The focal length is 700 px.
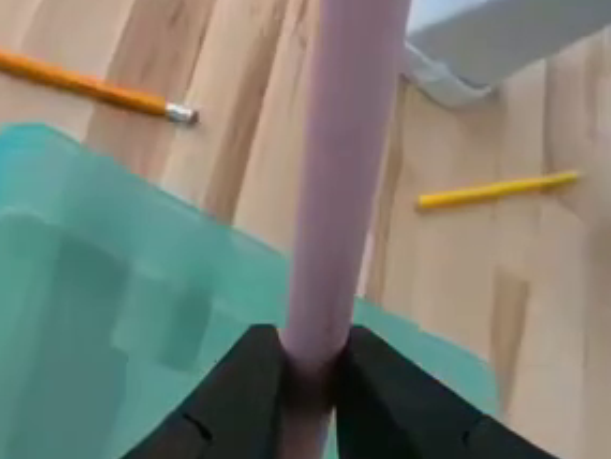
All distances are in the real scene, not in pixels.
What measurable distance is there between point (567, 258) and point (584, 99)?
0.15m

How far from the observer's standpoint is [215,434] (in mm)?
70

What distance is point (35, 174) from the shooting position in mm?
320

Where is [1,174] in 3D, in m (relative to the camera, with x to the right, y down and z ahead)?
(-0.141, -0.025, 0.312)

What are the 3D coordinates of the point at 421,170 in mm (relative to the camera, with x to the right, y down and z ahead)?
(74, -38, 455)

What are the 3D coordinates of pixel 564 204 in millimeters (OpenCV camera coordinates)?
(189, -18, 523)

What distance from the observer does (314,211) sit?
0.293ft

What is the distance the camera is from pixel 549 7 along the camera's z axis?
390mm

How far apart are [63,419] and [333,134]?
252 millimetres

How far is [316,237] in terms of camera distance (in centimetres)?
9.0

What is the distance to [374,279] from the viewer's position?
1.336 feet

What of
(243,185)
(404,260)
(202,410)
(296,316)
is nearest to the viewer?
(202,410)

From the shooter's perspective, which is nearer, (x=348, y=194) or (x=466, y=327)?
(x=348, y=194)

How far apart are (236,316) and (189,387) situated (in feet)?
0.15

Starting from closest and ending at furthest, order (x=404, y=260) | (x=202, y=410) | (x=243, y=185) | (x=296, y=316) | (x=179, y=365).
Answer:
(x=202, y=410) < (x=296, y=316) < (x=179, y=365) < (x=243, y=185) < (x=404, y=260)

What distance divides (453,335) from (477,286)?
1.62 inches

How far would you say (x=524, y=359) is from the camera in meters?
0.45

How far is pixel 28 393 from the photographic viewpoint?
0.946 feet

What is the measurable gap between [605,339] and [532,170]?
129 mm

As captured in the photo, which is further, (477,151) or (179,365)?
(477,151)

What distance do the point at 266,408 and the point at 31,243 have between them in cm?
26.2

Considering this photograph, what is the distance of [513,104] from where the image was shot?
1.731 ft

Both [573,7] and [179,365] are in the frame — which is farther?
[573,7]
